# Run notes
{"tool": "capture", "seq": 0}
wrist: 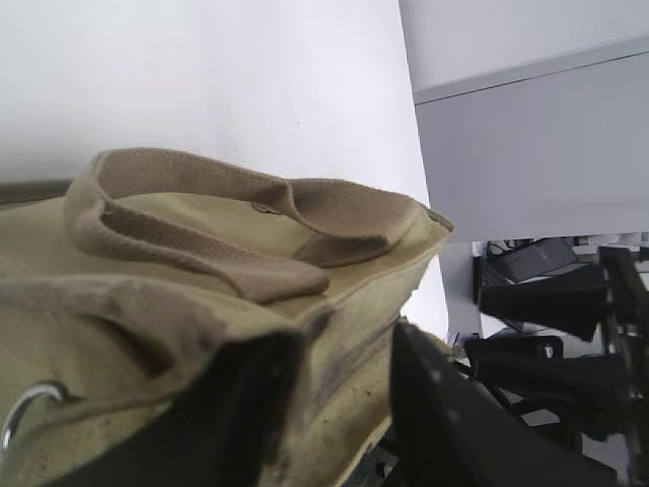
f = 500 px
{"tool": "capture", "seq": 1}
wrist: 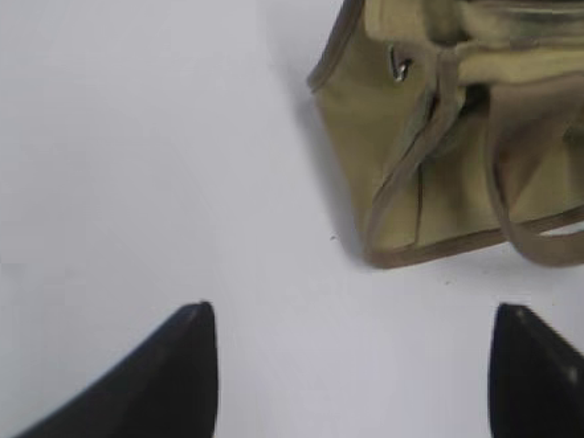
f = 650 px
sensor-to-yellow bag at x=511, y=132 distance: 9.9 in.
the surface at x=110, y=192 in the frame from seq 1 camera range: 15.2 in.
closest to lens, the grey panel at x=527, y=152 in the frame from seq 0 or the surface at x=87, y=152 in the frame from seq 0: The surface at x=87, y=152 in the frame from seq 0.
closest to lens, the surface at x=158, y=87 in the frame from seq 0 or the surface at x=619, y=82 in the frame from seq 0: The surface at x=158, y=87 in the frame from seq 0.
